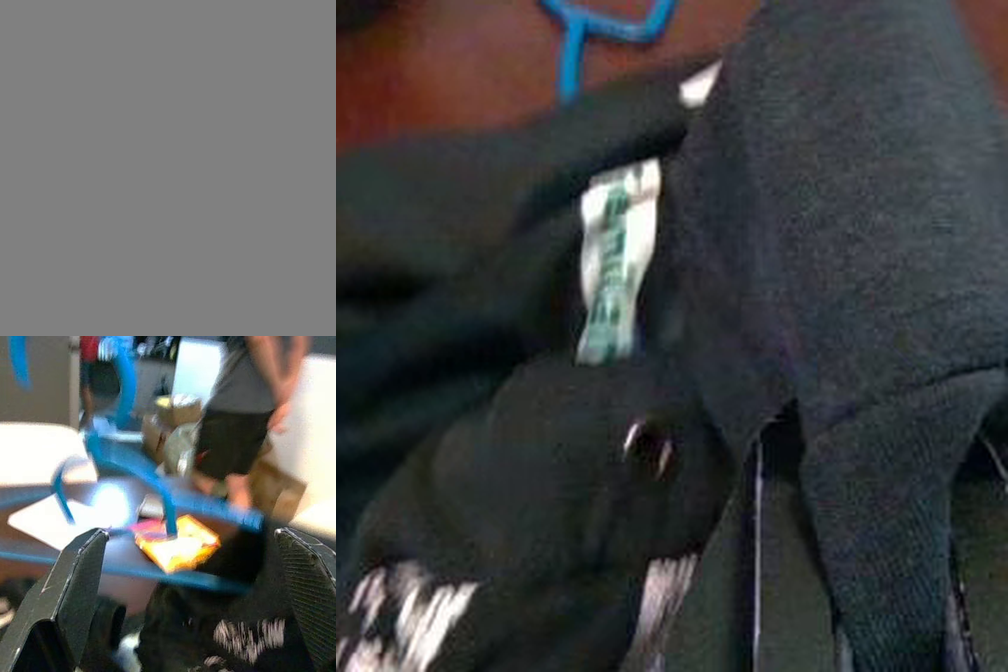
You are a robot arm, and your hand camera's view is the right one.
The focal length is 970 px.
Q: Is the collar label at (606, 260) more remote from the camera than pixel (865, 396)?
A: Yep
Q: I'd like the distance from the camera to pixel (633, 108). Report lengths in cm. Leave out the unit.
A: 29.5
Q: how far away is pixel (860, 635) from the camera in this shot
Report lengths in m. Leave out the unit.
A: 0.072
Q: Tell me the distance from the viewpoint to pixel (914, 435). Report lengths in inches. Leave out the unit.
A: 2.9
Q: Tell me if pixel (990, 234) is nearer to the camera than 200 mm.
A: Yep
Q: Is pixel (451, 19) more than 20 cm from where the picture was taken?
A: Yep
